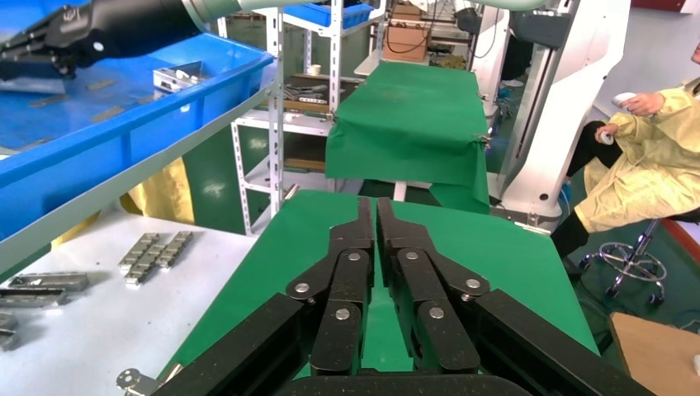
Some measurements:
Question: What's the camera's distance to point <200, 54> (m)? A rough figure will do.
Answer: 0.57

